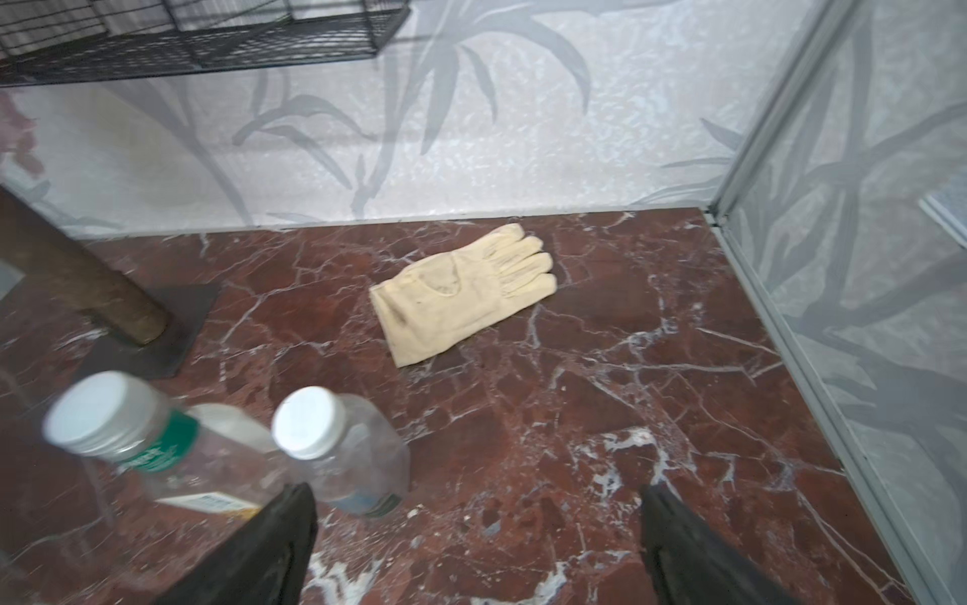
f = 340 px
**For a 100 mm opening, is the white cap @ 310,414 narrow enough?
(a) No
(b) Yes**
b

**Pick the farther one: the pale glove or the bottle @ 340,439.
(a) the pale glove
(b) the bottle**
a

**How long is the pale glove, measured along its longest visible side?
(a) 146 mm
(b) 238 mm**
b

